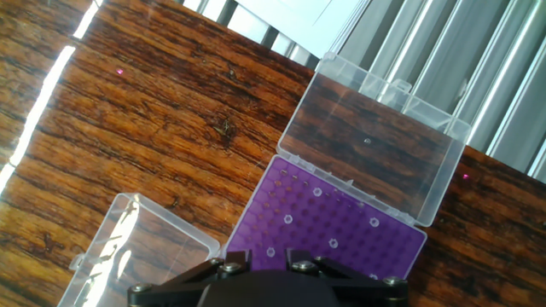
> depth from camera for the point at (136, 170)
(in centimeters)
31.5 cm.
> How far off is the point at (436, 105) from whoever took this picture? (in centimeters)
31.6 cm.
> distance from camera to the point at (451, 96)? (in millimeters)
316 mm.
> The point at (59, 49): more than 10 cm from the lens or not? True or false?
True.
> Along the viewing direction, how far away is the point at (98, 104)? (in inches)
12.3 in.
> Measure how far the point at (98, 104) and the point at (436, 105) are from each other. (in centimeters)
27.5 cm.
